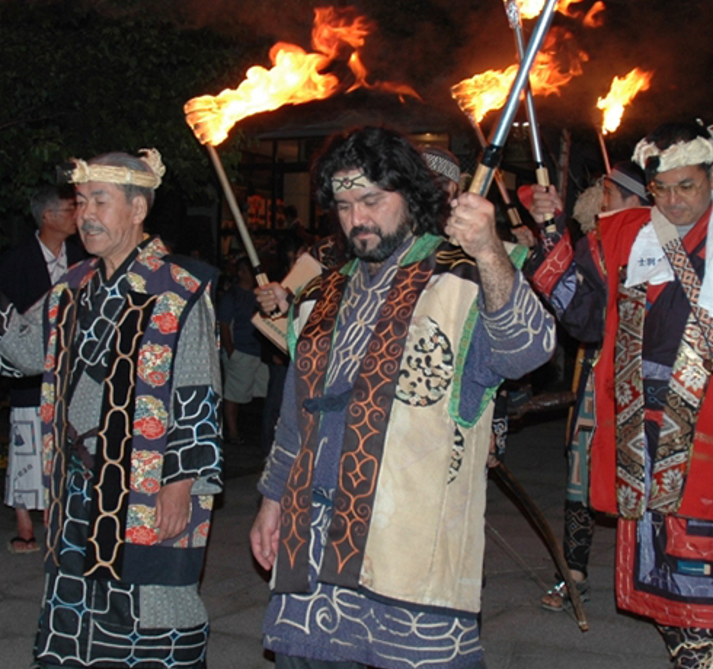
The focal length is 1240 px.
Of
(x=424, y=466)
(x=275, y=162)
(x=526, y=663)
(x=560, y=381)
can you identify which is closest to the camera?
(x=424, y=466)

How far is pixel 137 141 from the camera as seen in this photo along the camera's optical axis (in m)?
8.74

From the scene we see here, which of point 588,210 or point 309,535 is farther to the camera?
point 588,210

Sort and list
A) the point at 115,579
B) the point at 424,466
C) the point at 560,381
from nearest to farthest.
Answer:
the point at 424,466 → the point at 115,579 → the point at 560,381

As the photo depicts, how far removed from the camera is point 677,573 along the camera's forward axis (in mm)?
4320

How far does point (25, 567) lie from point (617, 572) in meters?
3.61

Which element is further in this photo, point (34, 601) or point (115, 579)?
point (34, 601)

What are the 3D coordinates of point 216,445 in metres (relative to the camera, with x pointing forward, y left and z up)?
(4.01, 0.46, -0.36)

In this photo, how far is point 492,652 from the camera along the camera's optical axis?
5.49 metres

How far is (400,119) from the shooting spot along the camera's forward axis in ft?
57.4

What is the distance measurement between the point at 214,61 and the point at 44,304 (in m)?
5.09

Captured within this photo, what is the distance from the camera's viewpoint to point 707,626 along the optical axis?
4287 millimetres

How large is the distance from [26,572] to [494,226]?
456 cm

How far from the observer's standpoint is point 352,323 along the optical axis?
3.37 m

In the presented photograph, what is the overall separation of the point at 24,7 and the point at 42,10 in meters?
0.17

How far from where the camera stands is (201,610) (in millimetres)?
4024

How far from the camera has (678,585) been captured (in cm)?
432

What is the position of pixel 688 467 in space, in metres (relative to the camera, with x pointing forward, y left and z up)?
(4.31, -1.13, -0.45)

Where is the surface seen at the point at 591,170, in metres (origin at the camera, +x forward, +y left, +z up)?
(17.96, -3.38, 2.37)

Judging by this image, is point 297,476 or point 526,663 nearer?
point 297,476

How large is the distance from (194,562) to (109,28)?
540 cm

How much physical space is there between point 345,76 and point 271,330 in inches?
451

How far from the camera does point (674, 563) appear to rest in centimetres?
433
